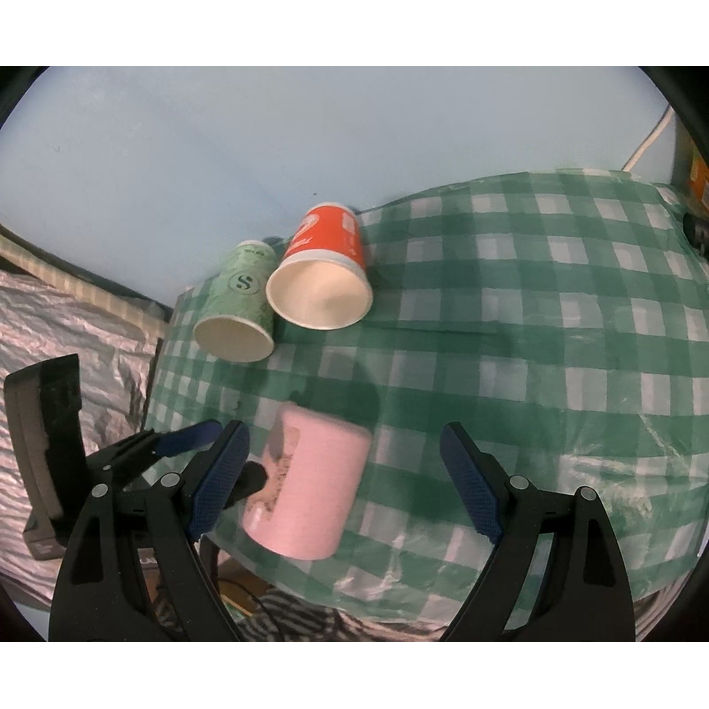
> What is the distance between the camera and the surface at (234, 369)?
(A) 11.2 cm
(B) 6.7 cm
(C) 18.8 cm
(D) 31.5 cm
D
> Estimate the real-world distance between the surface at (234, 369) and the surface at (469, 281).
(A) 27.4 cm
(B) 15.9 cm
A
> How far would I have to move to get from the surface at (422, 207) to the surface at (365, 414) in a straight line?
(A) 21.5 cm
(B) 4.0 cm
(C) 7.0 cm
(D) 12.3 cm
A
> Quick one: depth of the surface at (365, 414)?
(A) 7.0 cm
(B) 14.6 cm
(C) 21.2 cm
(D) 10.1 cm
C
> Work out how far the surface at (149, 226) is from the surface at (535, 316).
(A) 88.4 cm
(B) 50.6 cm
B
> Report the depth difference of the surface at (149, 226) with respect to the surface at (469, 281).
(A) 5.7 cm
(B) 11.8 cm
B
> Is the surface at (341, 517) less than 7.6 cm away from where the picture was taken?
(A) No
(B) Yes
A
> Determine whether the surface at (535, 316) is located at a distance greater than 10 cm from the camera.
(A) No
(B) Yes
B
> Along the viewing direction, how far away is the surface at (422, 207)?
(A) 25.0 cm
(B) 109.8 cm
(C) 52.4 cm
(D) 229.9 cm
A
